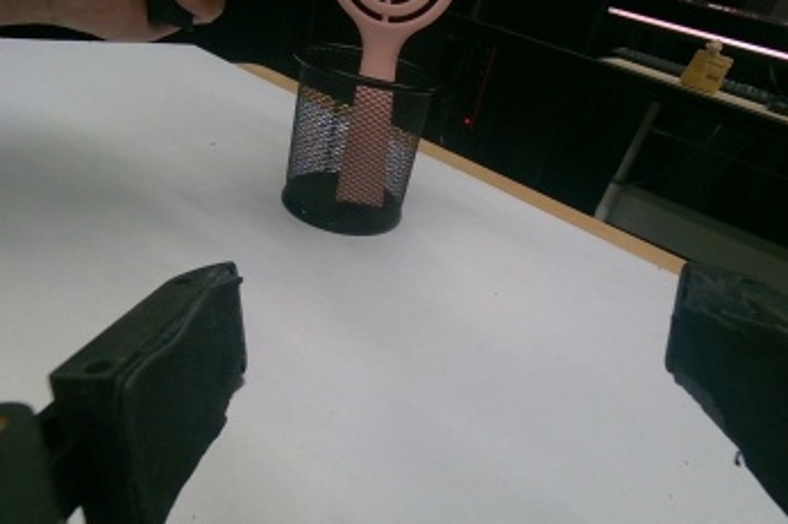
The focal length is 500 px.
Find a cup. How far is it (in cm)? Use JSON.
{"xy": [359, 114], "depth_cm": 27.9}
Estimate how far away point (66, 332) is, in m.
0.193
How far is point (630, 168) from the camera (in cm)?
161.6
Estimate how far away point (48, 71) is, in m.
0.423
